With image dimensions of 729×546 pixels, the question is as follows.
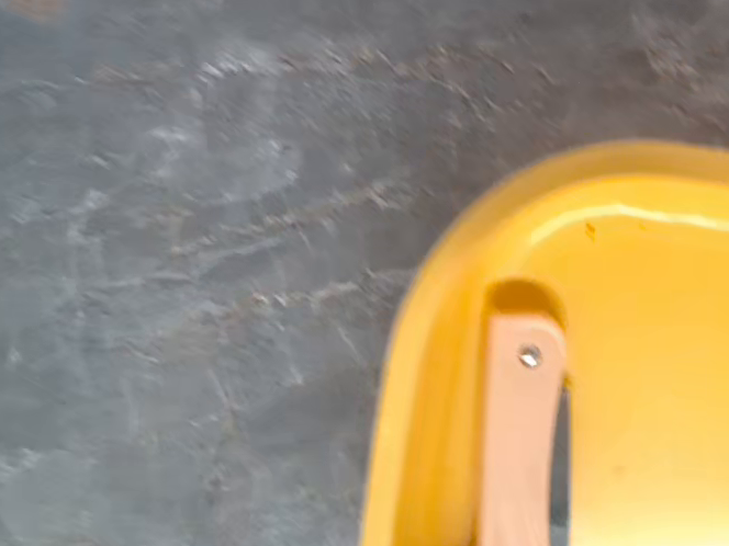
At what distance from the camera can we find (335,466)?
223mm

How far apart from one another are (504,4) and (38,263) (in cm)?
14.6

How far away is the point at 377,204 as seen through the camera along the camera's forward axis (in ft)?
0.68

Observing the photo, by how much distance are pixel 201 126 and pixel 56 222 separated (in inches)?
1.91

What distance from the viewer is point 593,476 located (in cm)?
20.4

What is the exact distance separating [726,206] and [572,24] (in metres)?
0.06

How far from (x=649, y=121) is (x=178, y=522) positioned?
17.2 centimetres

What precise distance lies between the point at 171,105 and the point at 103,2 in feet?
0.10

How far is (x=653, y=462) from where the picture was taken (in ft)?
0.66

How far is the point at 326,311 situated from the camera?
0.21m

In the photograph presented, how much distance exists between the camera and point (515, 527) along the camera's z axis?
0.667 feet

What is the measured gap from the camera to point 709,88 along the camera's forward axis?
0.18 metres

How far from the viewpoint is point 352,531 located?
0.739ft

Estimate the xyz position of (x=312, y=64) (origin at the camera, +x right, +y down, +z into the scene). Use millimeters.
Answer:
(-12, -54, 202)

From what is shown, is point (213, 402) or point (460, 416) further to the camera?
point (213, 402)

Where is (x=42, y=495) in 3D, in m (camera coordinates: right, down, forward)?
(-0.089, 0.058, 0.242)

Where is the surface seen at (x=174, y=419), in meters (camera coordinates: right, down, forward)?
(-0.051, 0.038, 0.230)

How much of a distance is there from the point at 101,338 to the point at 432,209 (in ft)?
0.33

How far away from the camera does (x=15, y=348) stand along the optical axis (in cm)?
23.5
